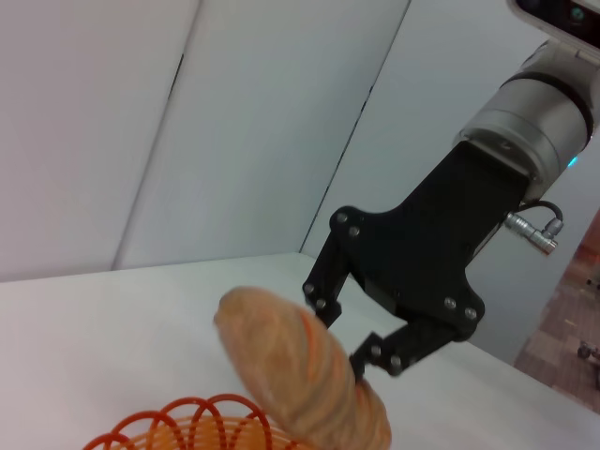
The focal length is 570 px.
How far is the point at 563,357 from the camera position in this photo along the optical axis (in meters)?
2.733

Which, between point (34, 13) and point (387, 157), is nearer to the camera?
point (34, 13)

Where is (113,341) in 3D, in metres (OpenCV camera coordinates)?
(-0.132, 0.084, 0.424)

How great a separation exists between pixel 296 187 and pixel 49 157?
1.362 ft

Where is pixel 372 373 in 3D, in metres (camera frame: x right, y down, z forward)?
(0.077, 0.142, 0.556)

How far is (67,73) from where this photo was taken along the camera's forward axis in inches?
16.69

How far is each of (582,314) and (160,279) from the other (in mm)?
3947

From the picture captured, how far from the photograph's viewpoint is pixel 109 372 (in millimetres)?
384

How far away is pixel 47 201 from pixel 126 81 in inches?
4.58

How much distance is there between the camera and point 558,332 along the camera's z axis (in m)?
3.160

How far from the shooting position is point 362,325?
67.4 centimetres

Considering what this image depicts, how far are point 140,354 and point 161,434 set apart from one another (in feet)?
0.474

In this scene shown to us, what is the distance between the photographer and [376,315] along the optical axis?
73.5 centimetres

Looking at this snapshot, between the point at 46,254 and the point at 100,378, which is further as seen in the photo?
the point at 46,254

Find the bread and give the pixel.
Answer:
(300, 374)

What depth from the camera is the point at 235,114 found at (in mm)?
616

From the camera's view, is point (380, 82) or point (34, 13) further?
point (380, 82)

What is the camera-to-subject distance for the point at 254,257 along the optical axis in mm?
767
